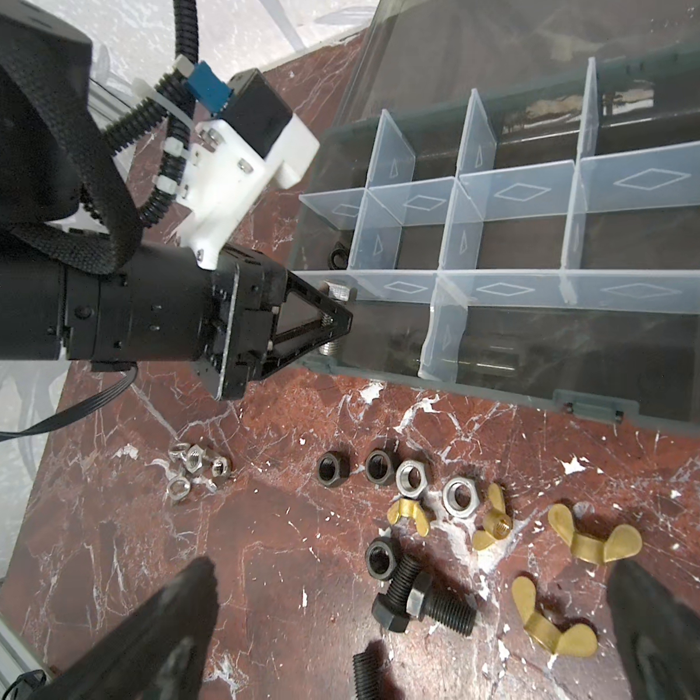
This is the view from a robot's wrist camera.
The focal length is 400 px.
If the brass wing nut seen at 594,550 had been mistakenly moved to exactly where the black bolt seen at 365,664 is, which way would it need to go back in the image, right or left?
Right
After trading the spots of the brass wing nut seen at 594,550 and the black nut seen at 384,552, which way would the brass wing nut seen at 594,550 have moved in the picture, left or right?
Left
